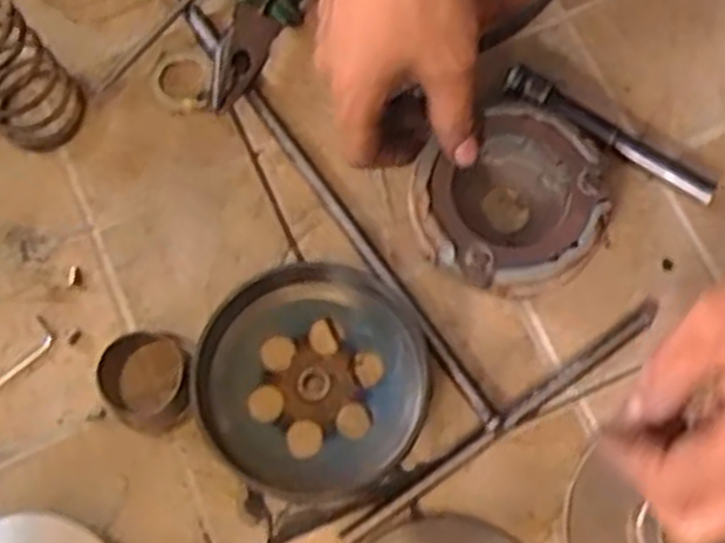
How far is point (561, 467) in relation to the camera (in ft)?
1.517

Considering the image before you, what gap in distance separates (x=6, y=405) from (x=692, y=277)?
375 mm

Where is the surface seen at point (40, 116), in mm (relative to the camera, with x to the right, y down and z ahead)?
(-179, -86, 499)

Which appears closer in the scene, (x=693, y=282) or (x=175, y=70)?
(x=693, y=282)

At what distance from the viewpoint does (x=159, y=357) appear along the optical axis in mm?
490

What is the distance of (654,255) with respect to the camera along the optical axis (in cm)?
48.9

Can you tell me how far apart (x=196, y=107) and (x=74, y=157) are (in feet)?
0.249

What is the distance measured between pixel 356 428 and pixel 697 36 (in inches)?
11.88

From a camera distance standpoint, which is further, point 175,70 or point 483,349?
point 175,70

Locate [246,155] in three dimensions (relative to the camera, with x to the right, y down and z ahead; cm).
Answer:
(-6.7, -6.8, 51.9)

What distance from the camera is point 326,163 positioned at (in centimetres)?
50.4

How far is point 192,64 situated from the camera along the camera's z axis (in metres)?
0.530

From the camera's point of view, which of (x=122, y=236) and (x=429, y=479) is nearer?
(x=429, y=479)

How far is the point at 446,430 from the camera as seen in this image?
469 millimetres

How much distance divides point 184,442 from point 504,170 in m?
0.228

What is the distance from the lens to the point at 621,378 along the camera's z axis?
18.48 inches

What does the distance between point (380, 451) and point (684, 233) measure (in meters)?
0.204

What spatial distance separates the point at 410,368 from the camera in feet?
1.528

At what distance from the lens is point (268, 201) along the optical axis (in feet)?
1.667

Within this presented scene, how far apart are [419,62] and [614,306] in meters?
0.173

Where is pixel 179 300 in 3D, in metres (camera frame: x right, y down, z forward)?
(-0.099, 0.016, 0.491)
